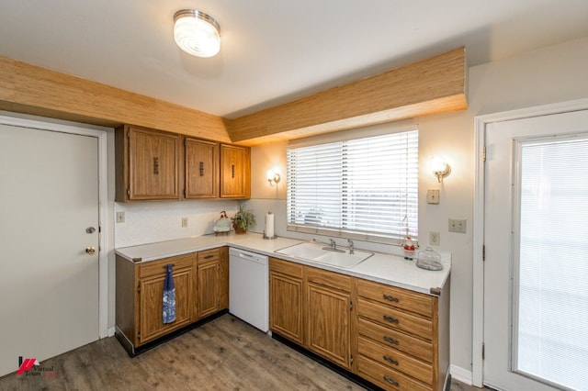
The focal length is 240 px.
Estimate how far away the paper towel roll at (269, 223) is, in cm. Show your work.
Edges: (269, 211), (269, 239)
Actual span ≈ 36.9 cm
Apparent span = 239 - 211 = 28 px
Depth = focal length · actual span / apparent span = 240 · 36.9 / 28 = 316.3 cm
